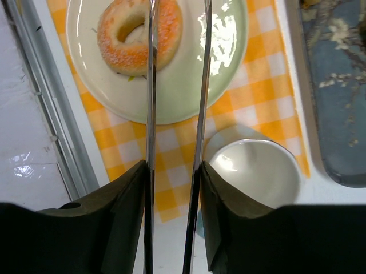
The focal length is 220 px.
the cup at (x=254, y=171) approach-axis distance ahead of gripper:
6.5 cm
the bread at (x=116, y=54) forward separation from the jaw tips along the gripper's axis:
13.7 cm
lateral move to align with the cup at (x=254, y=171):
right: 9.5 cm
hand lateral shift for the bread at (x=116, y=54):
left: 6.4 cm
